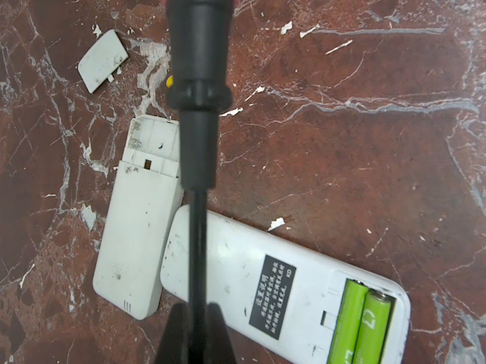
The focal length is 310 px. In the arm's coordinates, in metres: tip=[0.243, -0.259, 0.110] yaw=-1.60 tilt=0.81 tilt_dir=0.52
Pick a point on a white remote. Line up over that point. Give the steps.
White remote: pixel (237, 262)
Spot straight below the gripper: (272, 275)
Error right in the image ≈ -0.020 m
Error up in the image ≈ 0.005 m
Image right, in the arm's axes = (cos(yaw), sin(yaw)) = (cos(-1.60), sin(-1.60)) = (-0.029, -1.000)
Image up, in the arm's axes = (-sin(yaw), cos(yaw)) = (1.000, -0.029)
Move = error right × image right + error up × image up = -0.020 × (-0.029, -1.000) + 0.005 × (1.000, -0.029) = (0.006, 0.020) m
Goal = tip + move = (0.243, -0.259) + (0.006, 0.020) = (0.249, -0.239) m
Length of the move = √(0.006² + 0.020²) = 0.021 m
Already lined up (within 0.02 m)? 0.021 ≥ 0.02, so no
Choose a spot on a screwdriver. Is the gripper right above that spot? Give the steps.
Screwdriver: pixel (200, 31)
Spot straight below the gripper: (272, 275)
Error right in the image ≈ 0.021 m, ignoring height (the point only appears left of the landing spot because of the viewpoint)
Error up in the image ≈ 0.068 m
Image right, in the arm's axes = (cos(yaw), sin(yaw)) = (cos(-1.60), sin(-1.60)) = (-0.029, -1.000)
Image up, in the arm's axes = (-sin(yaw), cos(yaw)) = (1.000, -0.029)
Move = error right × image right + error up × image up = 0.021 × (-0.029, -1.000) + 0.068 × (1.000, -0.029) = (0.067, -0.023) m
Goal = tip + move = (0.243, -0.259) + (0.067, -0.023) = (0.310, -0.282) m
Length of the move = √(0.067² + (-0.023)²) = 0.071 m
Lined up (within 0.02 m)? 0.071 ≥ 0.02, so no
